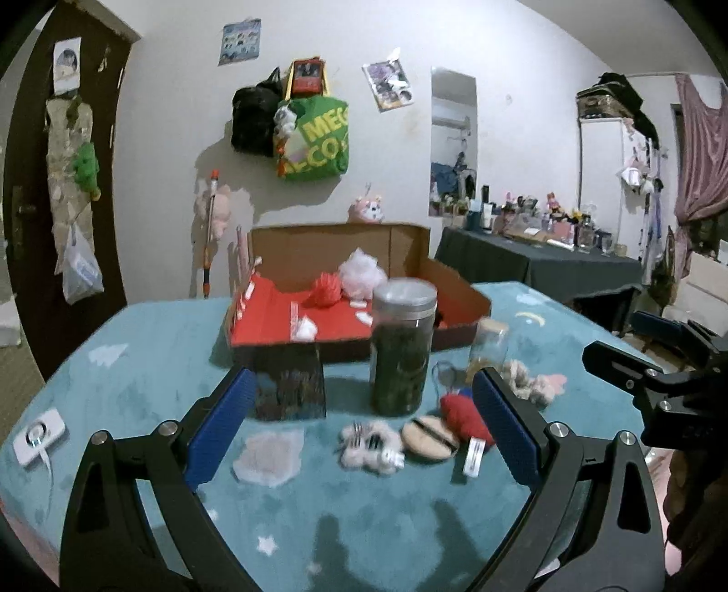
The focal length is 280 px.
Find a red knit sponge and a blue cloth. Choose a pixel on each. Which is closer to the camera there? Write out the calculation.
Red knit sponge: pixel (327, 286), depth ≈ 47.6 cm
Blue cloth: pixel (410, 529), depth ≈ 14.5 cm
Depths: 14.5 < 47.6
Closer to the camera: blue cloth
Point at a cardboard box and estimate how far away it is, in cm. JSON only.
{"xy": [296, 253], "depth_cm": 54.5}
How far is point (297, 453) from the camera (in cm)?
20.6
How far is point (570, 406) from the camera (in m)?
0.245
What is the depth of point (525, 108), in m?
1.301
